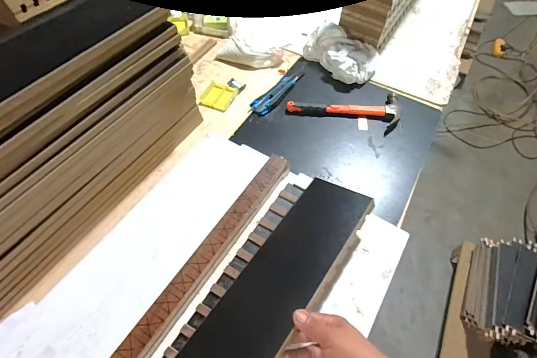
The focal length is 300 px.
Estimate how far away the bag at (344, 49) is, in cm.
74.3
